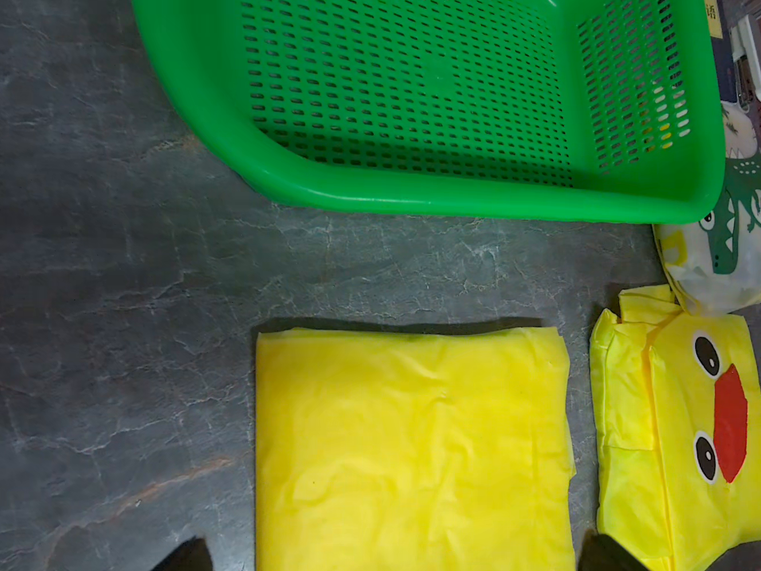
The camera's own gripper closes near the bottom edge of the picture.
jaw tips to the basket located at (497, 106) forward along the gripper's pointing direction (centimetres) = 30.0
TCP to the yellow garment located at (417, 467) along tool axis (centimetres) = 12.4
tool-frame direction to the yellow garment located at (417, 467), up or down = down
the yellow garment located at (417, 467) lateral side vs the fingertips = right
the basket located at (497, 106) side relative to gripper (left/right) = right
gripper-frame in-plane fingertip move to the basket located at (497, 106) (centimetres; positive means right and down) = (8.4, -10.3)
